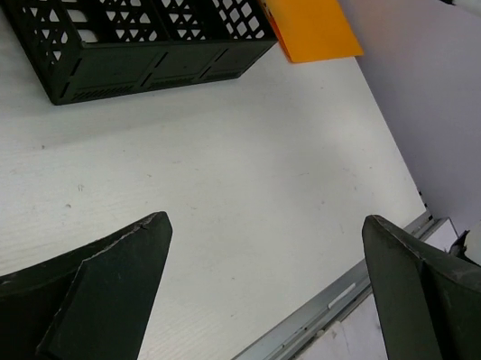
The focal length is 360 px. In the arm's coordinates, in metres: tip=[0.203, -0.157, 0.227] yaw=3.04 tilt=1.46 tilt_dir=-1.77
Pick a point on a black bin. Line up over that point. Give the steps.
Black bin: at (106, 29)
Spot straight below the gripper: (95, 301)
Offset right in the picture ~ -0.067 m (measured in the arm's xy plane; from this camera angle, the point appears right of the landing spot)
Offset up in the picture ~ 0.271 m
Picture right, in the arm's axes = (cos(yaw), sin(yaw)) = (cos(3.04), sin(3.04)) = (-0.995, 0.101)
Picture up, in the arm's axes = (-sin(yaw), cos(yaw)) = (-0.101, -0.995)
Move = offset right * picture right + offset up * picture up = -0.067 * (-0.995, 0.101) + 0.271 * (-0.101, -0.995) = (0.039, -0.276) m
Goal = tip + move = (0.203, -0.157) + (0.039, -0.276) = (0.242, -0.433) m
Length of the move = sqrt(0.039**2 + (-0.276)**2) = 0.279 m
Already lined up (within 0.02 m)? 0.279 >= 0.02, so no
